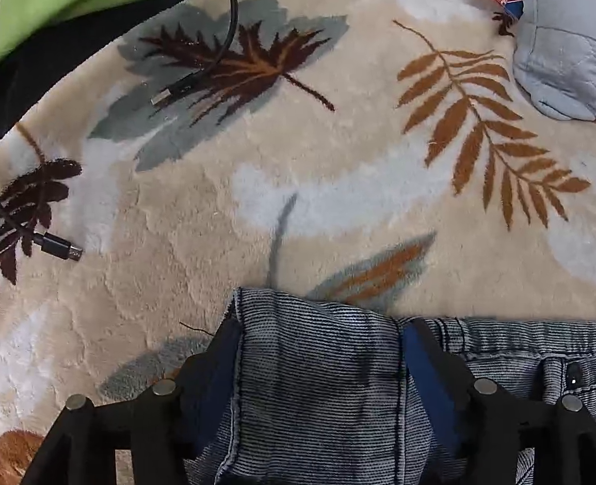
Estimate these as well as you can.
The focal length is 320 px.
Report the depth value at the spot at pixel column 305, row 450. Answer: 3.5 inches
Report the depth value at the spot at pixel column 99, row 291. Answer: 4.8 inches
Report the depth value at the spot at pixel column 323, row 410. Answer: 3.7 inches
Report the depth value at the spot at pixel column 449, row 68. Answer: 6.2 inches
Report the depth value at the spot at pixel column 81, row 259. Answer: 4.9 inches
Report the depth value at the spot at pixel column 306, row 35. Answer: 6.6 inches
